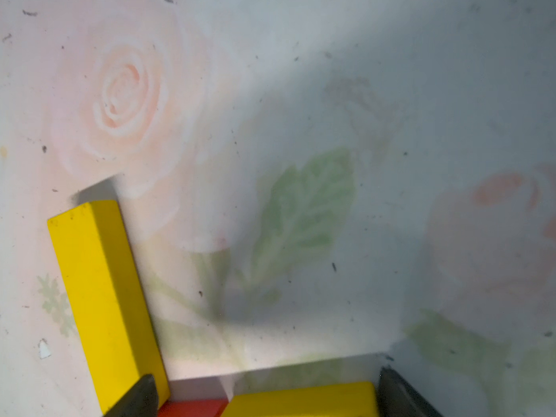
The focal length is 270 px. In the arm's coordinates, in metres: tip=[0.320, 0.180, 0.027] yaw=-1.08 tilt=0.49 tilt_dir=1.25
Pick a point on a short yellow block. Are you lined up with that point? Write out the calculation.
Short yellow block: at (296, 416)
Going straight down, the gripper lands at: (272, 357)
Error right in the image: about 0.013 m
Error up in the image: about -0.010 m
Image right, in the arm's axes = (cos(yaw), sin(yaw)) = (cos(-1.08), sin(-1.08)) = (0.471, -0.882)
Image up, in the arm's axes = (-sin(yaw), cos(yaw)) = (0.882, 0.471)
Move = error right * image right + error up * image up = 0.013 * (0.471, -0.882) + (-0.010) * (0.882, 0.471) = (-0.003, -0.016) m
New position = tip + move = (0.320, 0.180) + (-0.003, -0.016) = (0.317, 0.164) m
Length of the move = sqrt((-0.003)^2 + (-0.016)^2) = 0.016 m
Lined up (within 0.02 m)? 0.016 < 0.02, so yes
